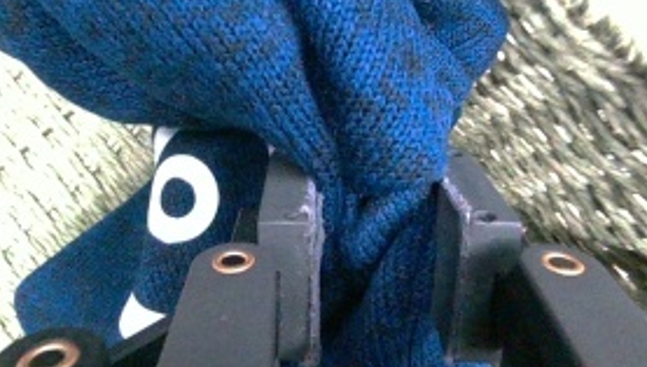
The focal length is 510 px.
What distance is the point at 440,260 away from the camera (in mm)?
86

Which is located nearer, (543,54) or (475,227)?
(475,227)

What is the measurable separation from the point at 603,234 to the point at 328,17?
12.1 cm

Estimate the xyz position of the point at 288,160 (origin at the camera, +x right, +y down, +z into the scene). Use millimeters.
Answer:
(-6, -4, 93)

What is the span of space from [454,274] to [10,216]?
0.550 feet

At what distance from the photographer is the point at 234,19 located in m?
0.077

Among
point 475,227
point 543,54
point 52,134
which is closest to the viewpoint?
point 475,227

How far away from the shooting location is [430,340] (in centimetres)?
9.0

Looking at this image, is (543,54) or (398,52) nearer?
(398,52)

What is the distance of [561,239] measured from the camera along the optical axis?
0.582 feet

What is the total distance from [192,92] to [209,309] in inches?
1.50

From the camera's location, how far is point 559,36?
0.337 feet

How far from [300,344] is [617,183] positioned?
0.316ft

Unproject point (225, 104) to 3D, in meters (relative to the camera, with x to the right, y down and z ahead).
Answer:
(-0.016, -0.013, 0.085)

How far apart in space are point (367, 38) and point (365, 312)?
0.047 metres

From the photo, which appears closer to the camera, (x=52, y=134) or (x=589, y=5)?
(x=589, y=5)

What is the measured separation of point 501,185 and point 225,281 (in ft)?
0.454

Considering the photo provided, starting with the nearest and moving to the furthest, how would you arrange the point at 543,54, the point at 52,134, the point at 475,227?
the point at 475,227 < the point at 543,54 < the point at 52,134

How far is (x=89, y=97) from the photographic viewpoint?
0.307ft

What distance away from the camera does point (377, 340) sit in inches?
3.57

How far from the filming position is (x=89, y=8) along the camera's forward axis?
76 millimetres

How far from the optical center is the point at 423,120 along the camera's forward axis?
84 millimetres

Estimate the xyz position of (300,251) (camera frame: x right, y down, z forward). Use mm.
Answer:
(-4, 10, 77)
